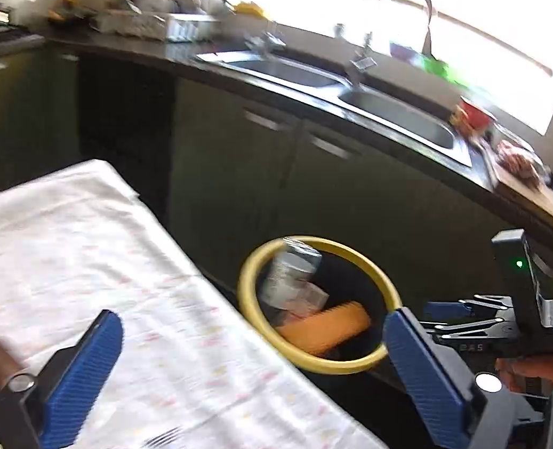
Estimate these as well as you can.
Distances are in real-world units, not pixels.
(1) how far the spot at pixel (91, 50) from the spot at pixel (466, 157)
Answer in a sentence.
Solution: The estimated distance from the spot at pixel (466, 157) to the spot at pixel (91, 50) is 1271mm.
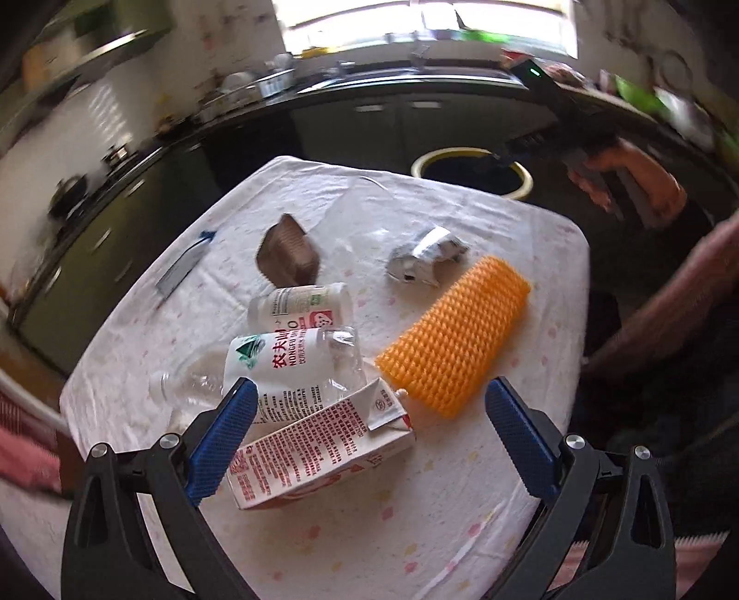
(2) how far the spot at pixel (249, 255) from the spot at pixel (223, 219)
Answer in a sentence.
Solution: The estimated distance from the spot at pixel (223, 219) to the spot at pixel (249, 255) is 131mm.
